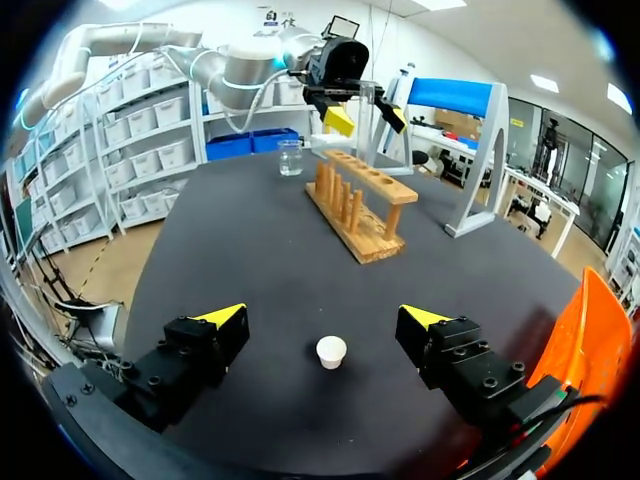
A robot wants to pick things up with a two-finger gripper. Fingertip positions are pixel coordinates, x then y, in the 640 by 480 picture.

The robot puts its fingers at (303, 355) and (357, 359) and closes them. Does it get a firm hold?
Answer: Yes

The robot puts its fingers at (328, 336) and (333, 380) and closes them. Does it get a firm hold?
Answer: Yes

